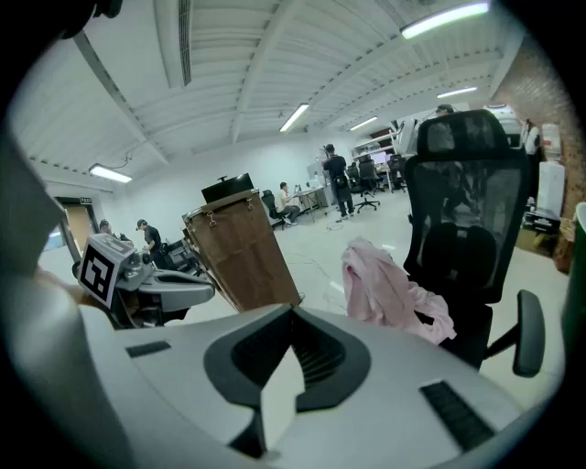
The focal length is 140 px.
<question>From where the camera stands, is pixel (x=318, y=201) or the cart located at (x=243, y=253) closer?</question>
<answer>The cart located at (x=243, y=253) is in front.</answer>
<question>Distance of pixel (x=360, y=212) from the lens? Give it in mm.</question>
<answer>It's roughly 2988 mm from the lens.</answer>
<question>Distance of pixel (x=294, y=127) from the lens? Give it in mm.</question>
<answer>The depth is 3989 mm.</answer>
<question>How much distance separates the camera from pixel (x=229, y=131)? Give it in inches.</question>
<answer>Close to 111.9 in.</answer>
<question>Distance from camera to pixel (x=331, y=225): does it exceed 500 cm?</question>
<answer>no</answer>
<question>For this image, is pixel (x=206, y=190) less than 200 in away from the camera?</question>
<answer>yes</answer>
